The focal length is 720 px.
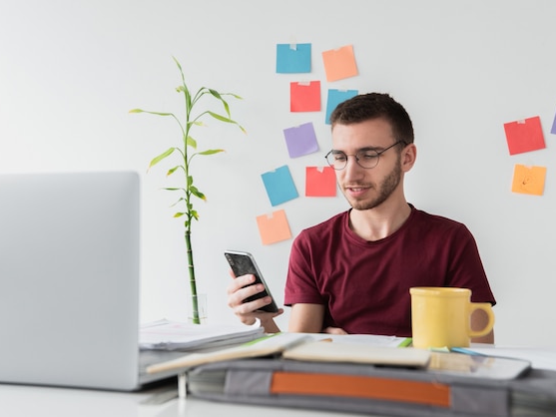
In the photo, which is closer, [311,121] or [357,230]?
[357,230]

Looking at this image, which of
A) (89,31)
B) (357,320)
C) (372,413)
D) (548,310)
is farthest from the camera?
(89,31)

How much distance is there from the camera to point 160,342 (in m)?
0.99

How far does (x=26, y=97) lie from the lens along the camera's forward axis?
9.89ft

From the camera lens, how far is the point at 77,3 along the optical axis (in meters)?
2.95

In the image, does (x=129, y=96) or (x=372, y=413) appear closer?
(x=372, y=413)

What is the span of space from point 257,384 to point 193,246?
2038 millimetres

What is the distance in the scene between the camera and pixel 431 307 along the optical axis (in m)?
1.10

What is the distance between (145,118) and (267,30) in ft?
1.96

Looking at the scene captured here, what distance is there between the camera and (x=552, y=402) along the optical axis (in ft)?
2.30

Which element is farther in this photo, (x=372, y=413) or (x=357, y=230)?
(x=357, y=230)

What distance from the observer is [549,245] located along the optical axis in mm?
2481

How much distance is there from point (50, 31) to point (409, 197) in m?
1.63

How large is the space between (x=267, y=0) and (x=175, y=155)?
0.69 meters

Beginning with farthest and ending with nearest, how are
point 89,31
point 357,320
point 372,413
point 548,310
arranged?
point 89,31 > point 548,310 > point 357,320 > point 372,413

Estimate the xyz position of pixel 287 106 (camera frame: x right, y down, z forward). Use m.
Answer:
(0.04, -0.39, 2.70)

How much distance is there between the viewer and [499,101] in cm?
253

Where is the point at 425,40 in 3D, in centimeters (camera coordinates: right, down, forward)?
(53, -60, 258)

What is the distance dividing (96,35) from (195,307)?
4.25 ft

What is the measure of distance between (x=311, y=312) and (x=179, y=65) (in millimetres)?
1292

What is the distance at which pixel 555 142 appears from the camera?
2492 mm

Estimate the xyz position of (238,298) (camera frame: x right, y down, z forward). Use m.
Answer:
(-0.09, 0.20, 1.55)

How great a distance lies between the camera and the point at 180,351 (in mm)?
1012
